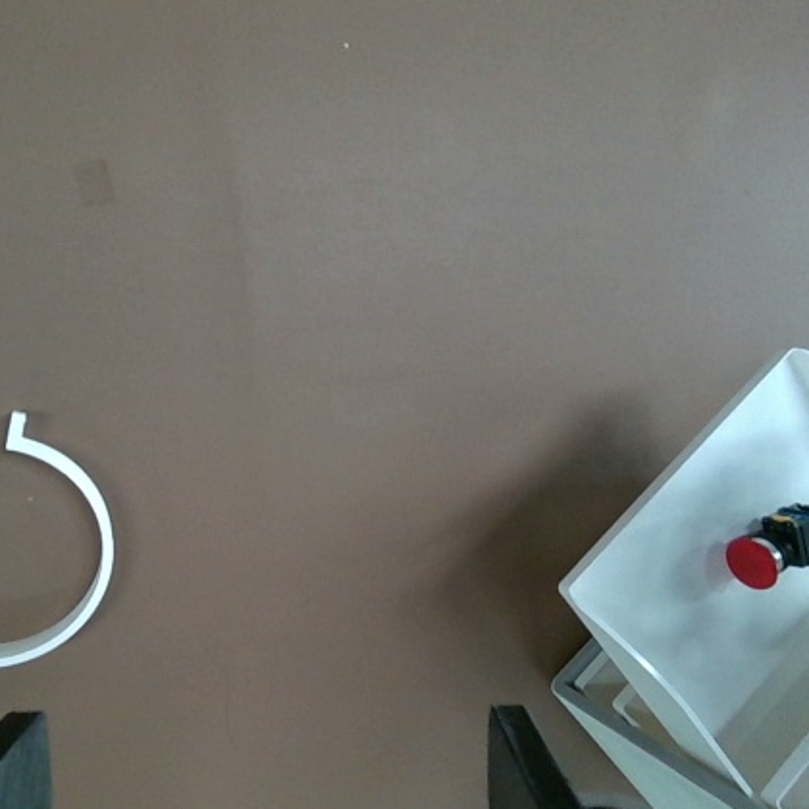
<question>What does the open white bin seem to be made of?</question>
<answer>Plastic, by the look of it</answer>
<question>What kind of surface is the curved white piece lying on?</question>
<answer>A plain, flat brown surface</answer>
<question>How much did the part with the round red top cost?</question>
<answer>I can't tell its price from the photo.</answer>
<question>which way to nudge the arm for the spot @ x=661, y=626, left or right</question>
<answer>right</answer>
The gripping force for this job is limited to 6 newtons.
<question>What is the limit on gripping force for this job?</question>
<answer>6 newtons</answer>
